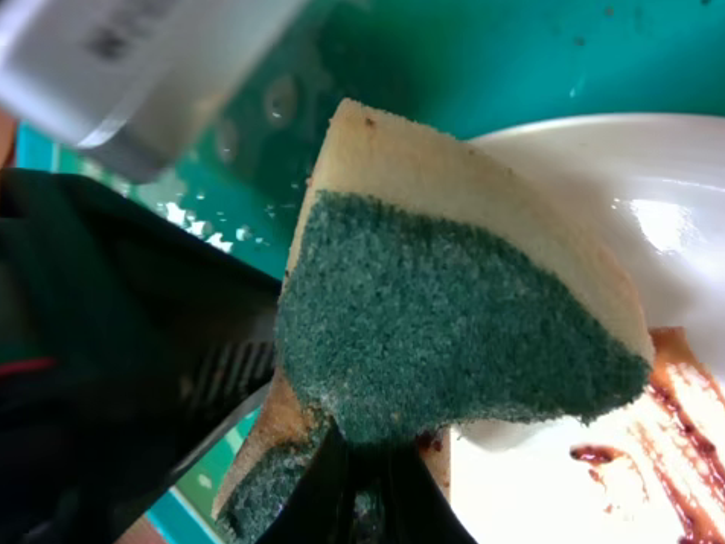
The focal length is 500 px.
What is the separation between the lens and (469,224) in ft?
0.266

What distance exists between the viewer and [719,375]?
0.335ft

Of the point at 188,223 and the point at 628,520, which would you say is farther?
the point at 188,223

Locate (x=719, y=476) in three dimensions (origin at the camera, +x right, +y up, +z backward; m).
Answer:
(0.078, -0.045, -0.106)

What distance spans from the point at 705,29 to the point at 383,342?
0.290 feet

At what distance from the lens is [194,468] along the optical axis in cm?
23.1

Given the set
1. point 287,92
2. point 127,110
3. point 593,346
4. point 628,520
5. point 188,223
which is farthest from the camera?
point 188,223

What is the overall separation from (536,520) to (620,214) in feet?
0.278

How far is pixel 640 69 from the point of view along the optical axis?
4.04 inches

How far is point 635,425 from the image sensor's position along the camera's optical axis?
0.114 m

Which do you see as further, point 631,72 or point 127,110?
point 631,72

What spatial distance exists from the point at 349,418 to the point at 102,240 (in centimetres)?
5.3

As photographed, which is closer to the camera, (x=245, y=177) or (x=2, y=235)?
(x=2, y=235)

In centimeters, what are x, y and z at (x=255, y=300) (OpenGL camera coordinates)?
(-2.4, -0.6, -11.0)

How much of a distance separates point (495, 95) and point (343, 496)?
9.7 centimetres

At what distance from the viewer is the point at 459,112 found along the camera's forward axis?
0.126 metres

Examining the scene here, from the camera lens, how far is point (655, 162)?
0.100 metres

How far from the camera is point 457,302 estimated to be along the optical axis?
80 millimetres

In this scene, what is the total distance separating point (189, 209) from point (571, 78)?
0.144m

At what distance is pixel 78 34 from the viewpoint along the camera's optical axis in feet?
0.181

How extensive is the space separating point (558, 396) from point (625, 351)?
14mm

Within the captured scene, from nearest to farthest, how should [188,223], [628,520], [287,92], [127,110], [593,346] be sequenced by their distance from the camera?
[127,110], [593,346], [628,520], [287,92], [188,223]

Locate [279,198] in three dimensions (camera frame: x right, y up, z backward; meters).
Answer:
(-0.028, 0.025, -0.167)
